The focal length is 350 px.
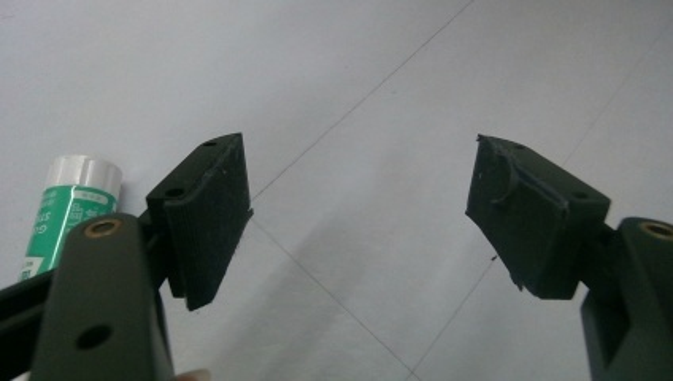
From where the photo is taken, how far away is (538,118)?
0.165m

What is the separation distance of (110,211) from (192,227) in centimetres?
8.8

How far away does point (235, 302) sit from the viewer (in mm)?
134

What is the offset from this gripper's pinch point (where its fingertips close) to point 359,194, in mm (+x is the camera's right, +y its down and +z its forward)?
(5, 6, 44)

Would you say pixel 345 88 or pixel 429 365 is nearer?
pixel 429 365

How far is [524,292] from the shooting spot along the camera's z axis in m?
0.131

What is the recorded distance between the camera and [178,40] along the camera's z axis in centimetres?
19.5

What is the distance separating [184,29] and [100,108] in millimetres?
65

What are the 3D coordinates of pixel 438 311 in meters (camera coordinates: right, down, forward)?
(0.039, 0.046, 0.130)

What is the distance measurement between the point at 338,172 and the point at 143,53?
5.24 inches

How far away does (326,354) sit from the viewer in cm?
12.5

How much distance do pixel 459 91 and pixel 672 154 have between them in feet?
0.320

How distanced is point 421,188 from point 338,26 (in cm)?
10.8

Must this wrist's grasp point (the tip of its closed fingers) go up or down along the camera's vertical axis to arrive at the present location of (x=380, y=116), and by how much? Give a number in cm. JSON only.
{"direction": "up", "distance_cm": 3.2}

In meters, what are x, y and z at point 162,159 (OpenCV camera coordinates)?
(-0.082, -0.015, 0.161)

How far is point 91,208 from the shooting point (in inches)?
5.12

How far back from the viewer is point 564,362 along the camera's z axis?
4.76 inches

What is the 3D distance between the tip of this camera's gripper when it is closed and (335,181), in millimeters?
47

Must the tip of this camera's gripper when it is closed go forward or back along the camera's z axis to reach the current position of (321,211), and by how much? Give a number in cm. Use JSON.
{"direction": "forward", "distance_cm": 4.1}

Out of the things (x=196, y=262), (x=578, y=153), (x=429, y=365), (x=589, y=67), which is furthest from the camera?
(x=589, y=67)

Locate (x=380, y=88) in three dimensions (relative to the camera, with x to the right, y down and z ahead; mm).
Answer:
(22, -52, 176)

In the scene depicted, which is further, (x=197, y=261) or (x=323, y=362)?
(x=323, y=362)

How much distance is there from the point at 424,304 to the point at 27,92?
0.225 m

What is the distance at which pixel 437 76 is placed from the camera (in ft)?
0.584

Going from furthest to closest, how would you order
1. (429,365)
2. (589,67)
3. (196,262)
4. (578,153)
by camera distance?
(589,67) → (578,153) → (429,365) → (196,262)

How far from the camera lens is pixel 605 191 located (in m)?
0.148
